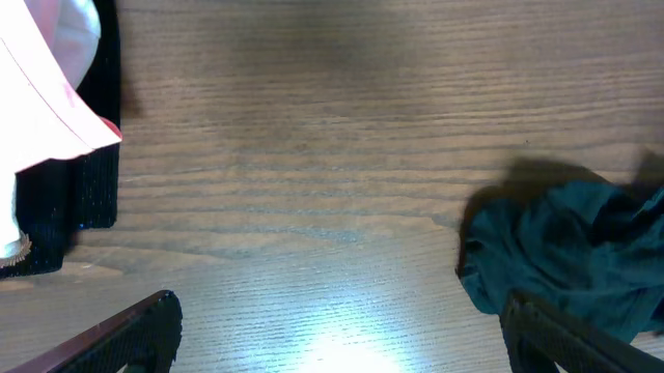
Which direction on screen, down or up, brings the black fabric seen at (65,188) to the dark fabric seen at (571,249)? down
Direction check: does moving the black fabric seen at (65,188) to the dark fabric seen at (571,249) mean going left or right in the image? right
